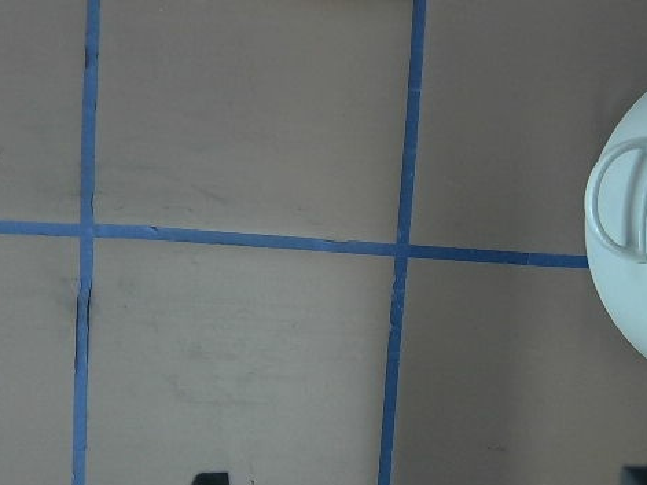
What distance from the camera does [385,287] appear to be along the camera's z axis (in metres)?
0.49

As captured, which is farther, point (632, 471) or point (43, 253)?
point (43, 253)

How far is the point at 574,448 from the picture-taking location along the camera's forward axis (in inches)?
19.20

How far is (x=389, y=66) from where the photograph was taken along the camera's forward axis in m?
0.48

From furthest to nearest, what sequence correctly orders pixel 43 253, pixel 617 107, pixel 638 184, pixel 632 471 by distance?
pixel 43 253
pixel 617 107
pixel 638 184
pixel 632 471

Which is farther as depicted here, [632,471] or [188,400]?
[188,400]

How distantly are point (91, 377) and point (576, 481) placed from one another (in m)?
0.39

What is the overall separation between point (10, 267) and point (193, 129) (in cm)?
17.6

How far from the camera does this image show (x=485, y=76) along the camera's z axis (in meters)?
0.47

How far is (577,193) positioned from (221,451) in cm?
34.2

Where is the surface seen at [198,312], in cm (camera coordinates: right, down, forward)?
(-9.6, 5.4, 49.9)

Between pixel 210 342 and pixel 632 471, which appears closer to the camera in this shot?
pixel 632 471

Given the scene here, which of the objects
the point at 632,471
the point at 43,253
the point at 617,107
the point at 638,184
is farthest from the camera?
the point at 43,253

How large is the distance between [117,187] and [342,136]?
17.5cm

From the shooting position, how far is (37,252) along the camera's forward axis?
0.50 meters

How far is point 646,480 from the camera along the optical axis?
0.424ft

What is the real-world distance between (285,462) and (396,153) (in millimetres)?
257

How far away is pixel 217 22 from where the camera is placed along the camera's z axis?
482 millimetres

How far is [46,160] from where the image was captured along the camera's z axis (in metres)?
0.50

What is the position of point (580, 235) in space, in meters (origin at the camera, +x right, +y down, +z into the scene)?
(0.197, -0.005, 0.475)

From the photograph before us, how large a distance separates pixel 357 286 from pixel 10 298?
268 millimetres

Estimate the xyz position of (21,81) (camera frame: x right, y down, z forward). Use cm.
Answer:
(-22.5, -12.0, 49.5)

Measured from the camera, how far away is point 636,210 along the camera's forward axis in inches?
13.85
